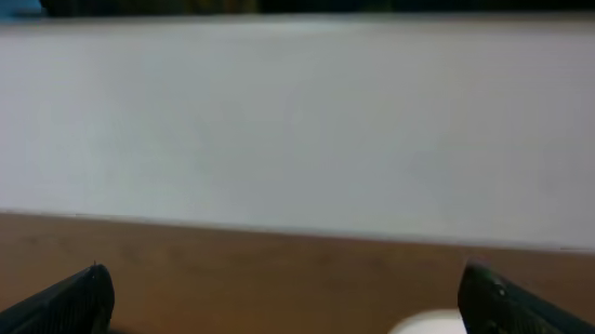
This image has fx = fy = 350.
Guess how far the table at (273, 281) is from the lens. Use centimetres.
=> 49.5 cm
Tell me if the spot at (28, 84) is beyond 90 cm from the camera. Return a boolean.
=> false
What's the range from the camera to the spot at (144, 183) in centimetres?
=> 65.6 cm
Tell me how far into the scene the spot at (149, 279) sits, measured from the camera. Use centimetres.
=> 48.9 cm
